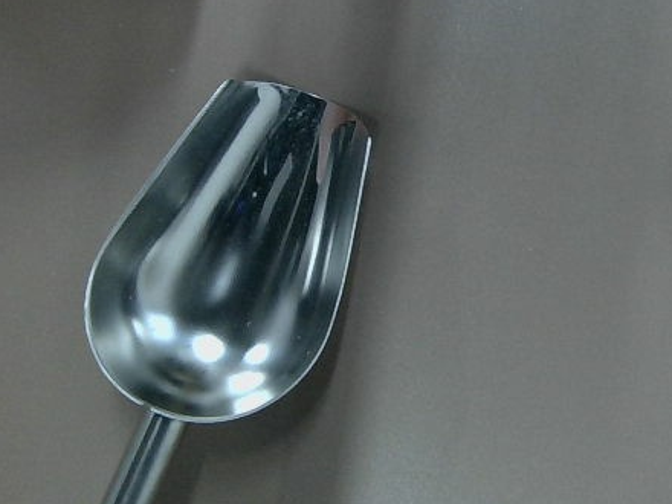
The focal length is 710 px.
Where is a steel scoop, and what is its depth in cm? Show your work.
Location: (229, 261)
Edges: (95, 261), (284, 398)
Size in the image = √((284 − 95)² + (398 − 261)²) = 233 px
True size ≈ 9.3 cm
Depth = focal length × true size / size in the image = 710 × 9.3 / 233 = 28.3 cm
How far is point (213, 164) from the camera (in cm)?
30.1
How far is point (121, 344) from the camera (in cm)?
27.8
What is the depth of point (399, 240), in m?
0.321
